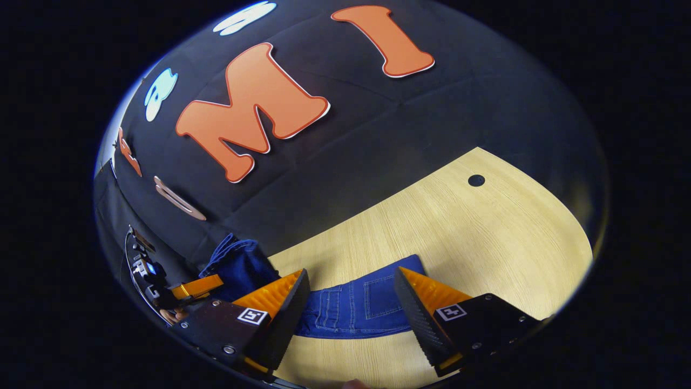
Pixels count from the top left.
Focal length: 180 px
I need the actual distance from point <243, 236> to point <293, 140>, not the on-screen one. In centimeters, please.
Looks like 49.8 cm.

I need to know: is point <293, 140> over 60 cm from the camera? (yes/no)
no

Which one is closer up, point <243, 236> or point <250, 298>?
Point <250, 298> is the nearer one.

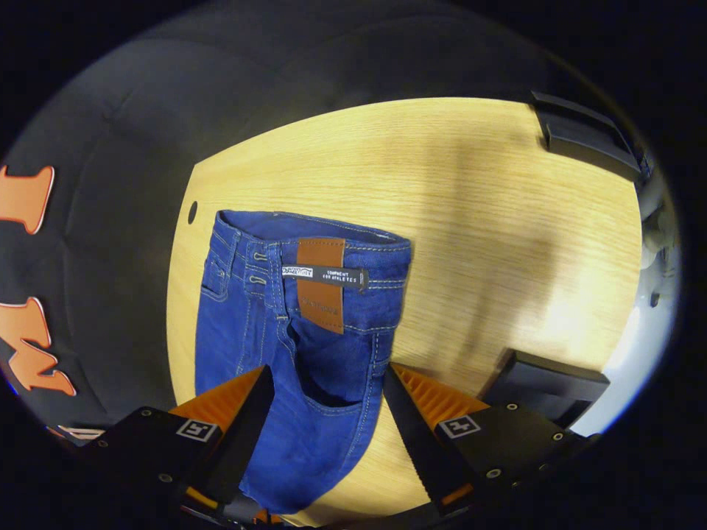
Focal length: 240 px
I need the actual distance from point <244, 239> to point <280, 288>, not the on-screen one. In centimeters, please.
Looks like 11.0 cm.

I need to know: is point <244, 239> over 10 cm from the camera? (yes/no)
yes

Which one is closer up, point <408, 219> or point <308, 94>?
Point <408, 219> is the nearer one.

